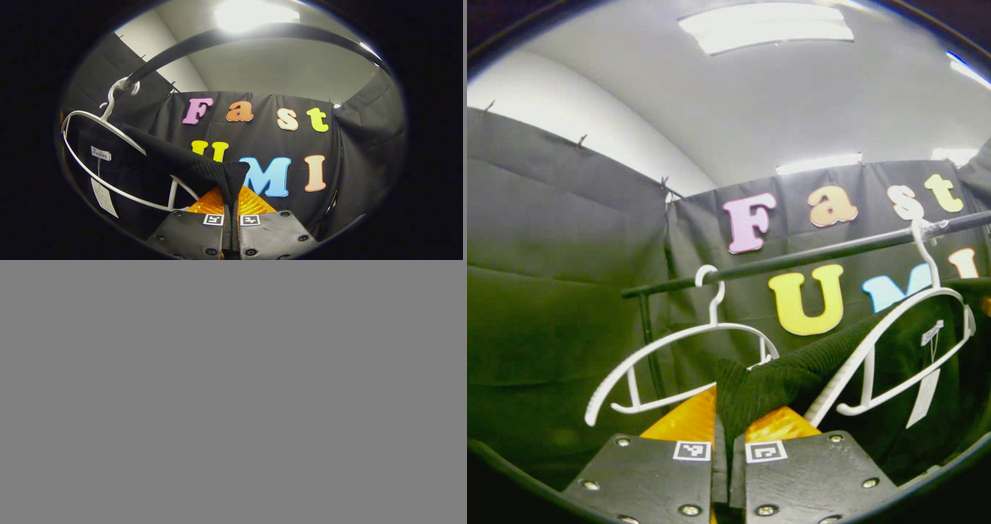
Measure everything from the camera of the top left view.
Query: The black knit sweater near <202, 170> closer than 20 centimetres to the lens? Write 1 for yes and 0 for no.
Result: 1
Query: Determine whether pixel <243, 60> or pixel <273, 90> is closer to the camera. Reply in plain English.
Result: Of pixel <243, 60> and pixel <273, 90>, the shallower in depth is pixel <243, 60>.
Query: Estimate the distance from the camera to pixel <225, 206>. Reply in plain English.
Result: Measured from the camera, pixel <225, 206> is 8.5 centimetres away.
Query: From the camera's point of view, which is nearer: pixel <149, 111> or pixel <297, 126>? Reply in plain English.
Result: Checking pixel <149, 111> against pixel <297, 126>, the one with less depth is pixel <297, 126>.
Query: When you look at this photo, can you tell me which of the two, pixel <279, 155> or pixel <298, 73>, is positioned farther away from the camera that took it? Reply in plain English.
Result: Of pixel <279, 155> and pixel <298, 73>, the more distant from the viewpoint is pixel <298, 73>.
